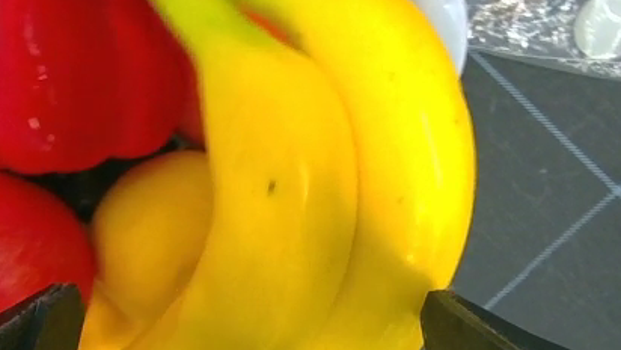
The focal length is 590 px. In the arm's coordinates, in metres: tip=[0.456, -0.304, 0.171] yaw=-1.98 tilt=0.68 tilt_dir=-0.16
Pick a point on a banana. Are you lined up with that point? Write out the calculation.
Banana: at (347, 18)
Spot straight below the gripper: (250, 294)
Gap right in the picture ≈ 0.021 m
Gap up in the picture ≈ 0.067 m
Picture right, in the arm's axes = (cos(yaw), sin(yaw)) = (cos(-1.98), sin(-1.98)) = (-0.398, -0.917)
Picture up, in the arm's axes = (-sin(yaw), cos(yaw)) = (0.917, -0.398)
Move = gap right × picture right + gap up × picture up = 0.021 × (-0.398, -0.917) + 0.067 × (0.917, -0.398) = (0.053, -0.046) m
Goal = tip + move = (0.456, -0.304) + (0.053, -0.046) = (0.509, -0.350) m
Length of the move = √(0.053² + (-0.046)²) = 0.070 m
Lined up (within 0.02 m)? 0.070 ≥ 0.02, so no
